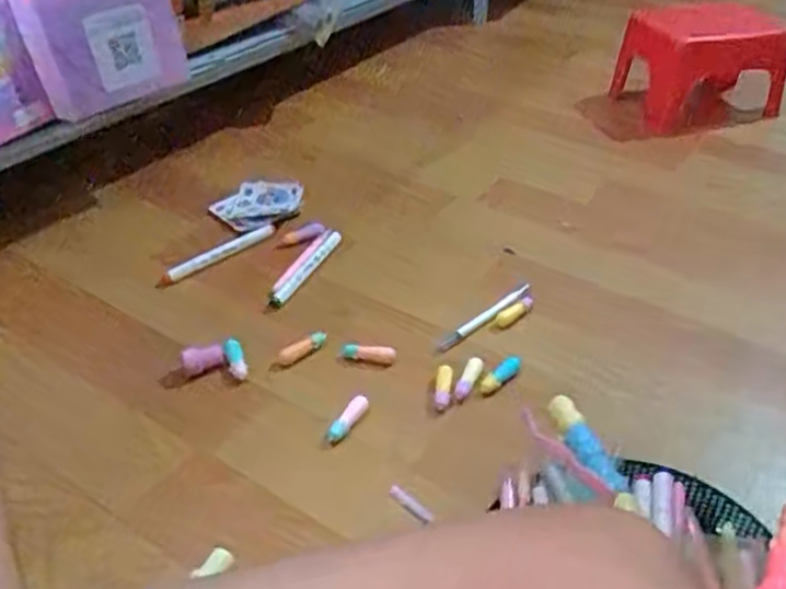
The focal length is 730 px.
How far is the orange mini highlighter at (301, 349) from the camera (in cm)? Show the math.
Edges: (275, 363), (326, 334)
True size: about 5.9 cm
Size in pixels = sqrt((326 - 275)^2 + (363 - 334)^2) = 59 px
Depth = focal length * true size / size in pixels = 730 * 5.9 / 59 = 73.0 cm
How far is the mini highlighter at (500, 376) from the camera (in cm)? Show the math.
Edges: (480, 394), (520, 358)
True size: about 5.2 cm
Size in pixels = sqrt((520 - 480)^2 + (394 - 358)^2) = 54 px
Depth = focal length * true size / size in pixels = 730 * 5.2 / 54 = 70.3 cm
